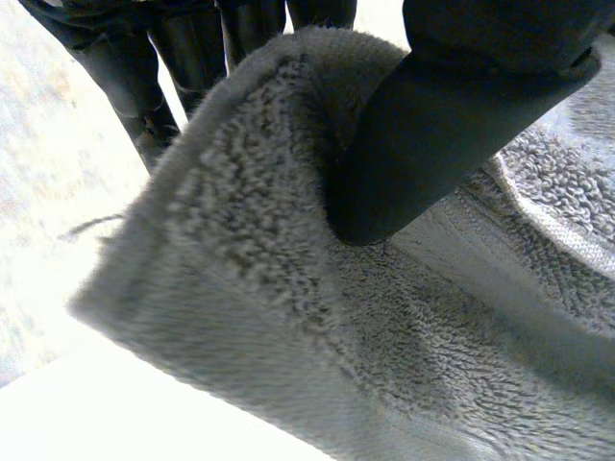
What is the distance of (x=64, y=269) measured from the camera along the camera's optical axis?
620mm

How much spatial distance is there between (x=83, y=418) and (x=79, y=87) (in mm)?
486

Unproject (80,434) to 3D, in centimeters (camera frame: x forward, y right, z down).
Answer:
(43.0, -26.3, 23.2)

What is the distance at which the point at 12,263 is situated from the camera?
23.22 inches

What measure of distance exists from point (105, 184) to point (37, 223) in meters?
0.117

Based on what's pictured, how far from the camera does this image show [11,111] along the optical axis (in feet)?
1.852

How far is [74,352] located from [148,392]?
0.260 metres

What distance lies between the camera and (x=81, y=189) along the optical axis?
61.3 cm

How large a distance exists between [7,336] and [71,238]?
0.184 m

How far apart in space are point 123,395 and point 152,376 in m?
0.039

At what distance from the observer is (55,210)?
1.980ft

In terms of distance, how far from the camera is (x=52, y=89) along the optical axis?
1.906ft

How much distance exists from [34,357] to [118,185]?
1.040 feet

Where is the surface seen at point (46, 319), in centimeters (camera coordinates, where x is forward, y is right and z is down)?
(61.9, -43.3, 14.2)

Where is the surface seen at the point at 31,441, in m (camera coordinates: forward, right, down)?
(0.443, -0.328, 0.246)

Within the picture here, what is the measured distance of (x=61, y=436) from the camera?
43.5 centimetres

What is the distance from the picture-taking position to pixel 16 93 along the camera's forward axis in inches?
22.22

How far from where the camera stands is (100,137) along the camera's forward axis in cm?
61.5
